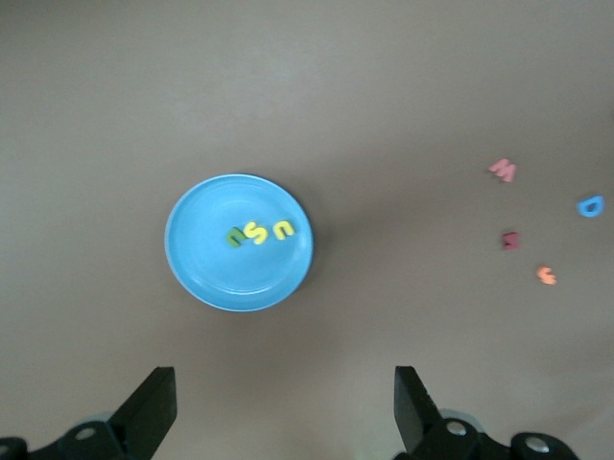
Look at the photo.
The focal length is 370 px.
| gripper line-up move for the dark green letter @ column 235, row 237 (mm; count right and up as positive) | (-94, 27) |
| measured fingertip distance to the blue plate @ column 212, row 249 (mm) | 382 |
| the dark green letter @ column 235, row 237 approach-axis distance ahead of gripper (mm) | 359 |
